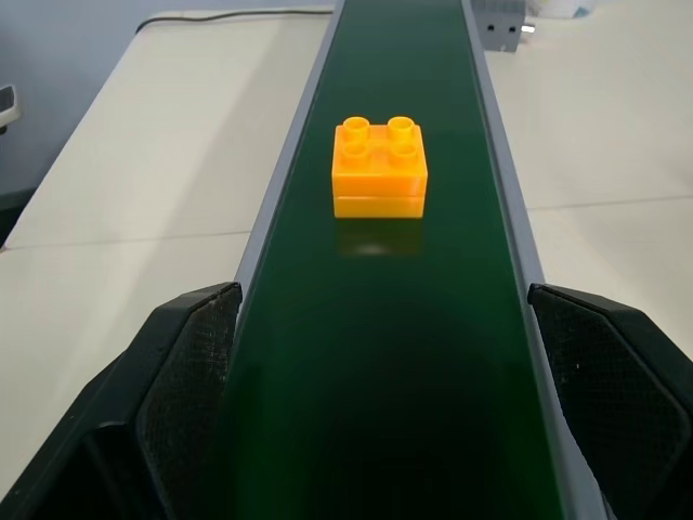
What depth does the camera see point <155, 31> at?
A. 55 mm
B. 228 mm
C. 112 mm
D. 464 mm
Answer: D
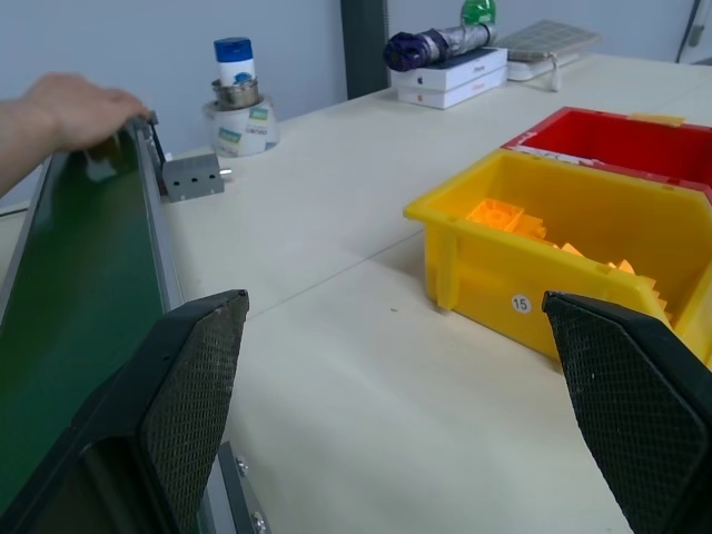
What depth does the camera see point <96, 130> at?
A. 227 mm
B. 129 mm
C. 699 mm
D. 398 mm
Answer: D
